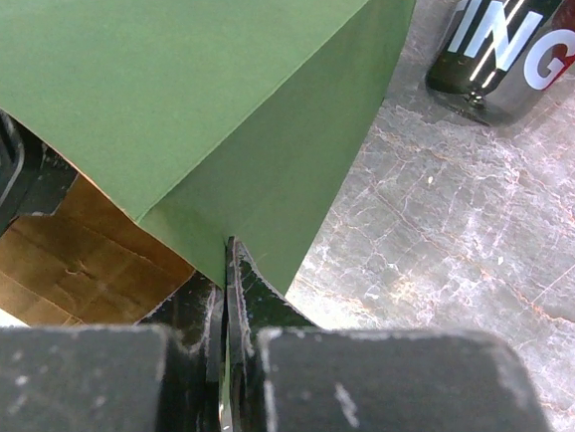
> Report the distance the black can lies ahead of the fingertips along the gripper's heading. (in inches)
6 in.
> Lateral offset direction of the black can relative to the TCP: left or right?
Right.
